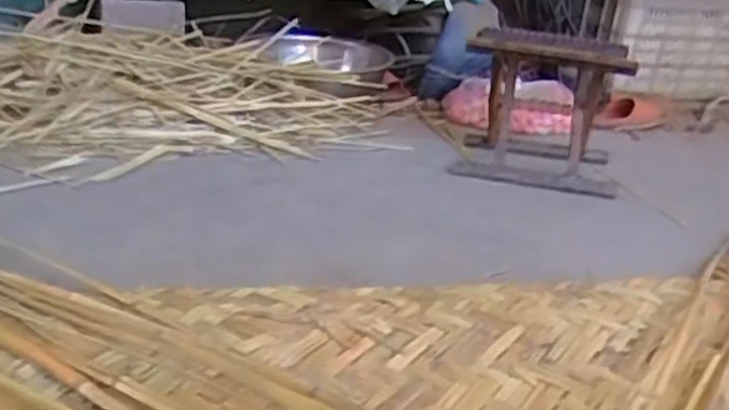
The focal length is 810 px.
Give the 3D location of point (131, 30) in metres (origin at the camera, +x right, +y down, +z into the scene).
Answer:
(-0.488, -0.366, 1.693)

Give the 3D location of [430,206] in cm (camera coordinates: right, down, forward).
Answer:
(10.9, 0.3, 134.3)

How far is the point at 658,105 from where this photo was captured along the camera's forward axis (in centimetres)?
183.8

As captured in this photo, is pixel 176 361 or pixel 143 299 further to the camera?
pixel 143 299

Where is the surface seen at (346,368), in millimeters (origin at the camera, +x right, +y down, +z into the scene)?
(-17, 161, 802)

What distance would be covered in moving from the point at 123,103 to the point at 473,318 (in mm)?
868

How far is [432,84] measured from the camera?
1762 millimetres

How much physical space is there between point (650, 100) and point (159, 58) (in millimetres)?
1086

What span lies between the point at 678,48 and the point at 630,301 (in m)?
1.095

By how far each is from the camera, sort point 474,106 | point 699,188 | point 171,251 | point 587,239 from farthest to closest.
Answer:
point 474,106
point 699,188
point 587,239
point 171,251

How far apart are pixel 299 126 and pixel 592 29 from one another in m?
0.750

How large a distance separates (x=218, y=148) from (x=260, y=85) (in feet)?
0.591

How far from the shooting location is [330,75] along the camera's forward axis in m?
1.602

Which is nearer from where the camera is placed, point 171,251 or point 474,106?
point 171,251

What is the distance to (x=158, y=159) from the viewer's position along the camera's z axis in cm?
137.7

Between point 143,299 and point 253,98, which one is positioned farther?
point 253,98

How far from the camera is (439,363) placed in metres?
0.817

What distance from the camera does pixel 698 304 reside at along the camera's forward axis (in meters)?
0.962

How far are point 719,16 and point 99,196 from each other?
4.671ft

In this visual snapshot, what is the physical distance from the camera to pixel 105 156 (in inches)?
53.25

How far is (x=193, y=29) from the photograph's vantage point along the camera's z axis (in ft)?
5.750

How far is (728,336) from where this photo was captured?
0.904 m

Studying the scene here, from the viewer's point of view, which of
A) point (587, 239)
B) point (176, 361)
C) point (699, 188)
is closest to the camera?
point (176, 361)
